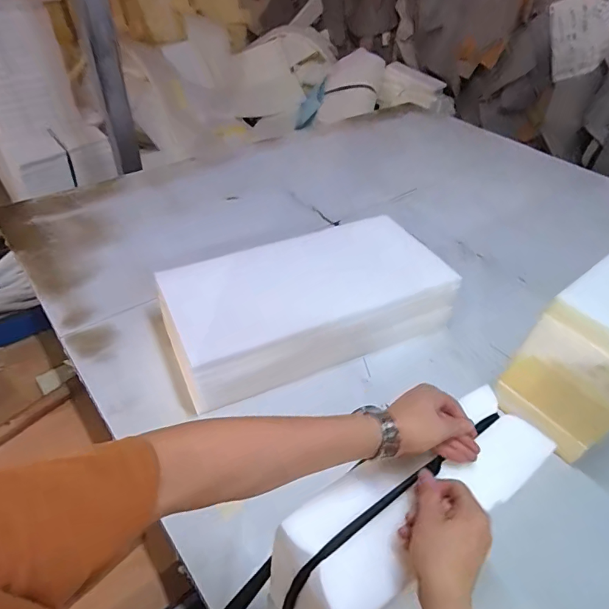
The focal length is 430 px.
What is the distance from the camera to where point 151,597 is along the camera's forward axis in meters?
0.839

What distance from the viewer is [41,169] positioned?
2.278 metres

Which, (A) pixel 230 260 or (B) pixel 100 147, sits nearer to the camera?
(A) pixel 230 260

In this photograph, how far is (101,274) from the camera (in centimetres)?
120.8

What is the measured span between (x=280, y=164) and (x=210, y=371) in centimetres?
110.1

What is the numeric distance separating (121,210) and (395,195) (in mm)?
1029

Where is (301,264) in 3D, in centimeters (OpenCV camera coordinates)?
(-0.7, -10.7, 113.8)

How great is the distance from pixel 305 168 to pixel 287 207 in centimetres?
20.7

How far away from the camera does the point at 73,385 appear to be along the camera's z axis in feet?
3.809

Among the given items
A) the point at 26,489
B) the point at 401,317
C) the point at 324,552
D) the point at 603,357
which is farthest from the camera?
the point at 401,317

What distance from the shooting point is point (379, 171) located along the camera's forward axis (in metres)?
1.725

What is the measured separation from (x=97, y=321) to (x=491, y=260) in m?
1.316

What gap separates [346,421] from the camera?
18.48 inches

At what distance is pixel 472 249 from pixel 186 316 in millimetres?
1073

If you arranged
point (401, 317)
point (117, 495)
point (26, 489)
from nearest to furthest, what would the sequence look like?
point (26, 489), point (117, 495), point (401, 317)

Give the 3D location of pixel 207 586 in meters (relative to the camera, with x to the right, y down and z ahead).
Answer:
(-0.162, 0.472, 0.711)

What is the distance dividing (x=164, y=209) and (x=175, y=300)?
608mm

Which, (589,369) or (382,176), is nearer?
(589,369)

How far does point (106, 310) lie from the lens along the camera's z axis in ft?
3.759

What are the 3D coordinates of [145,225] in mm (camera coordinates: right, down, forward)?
(-544, -269, 1454)

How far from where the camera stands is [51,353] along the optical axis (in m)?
1.240

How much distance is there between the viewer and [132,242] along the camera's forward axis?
138.4 centimetres
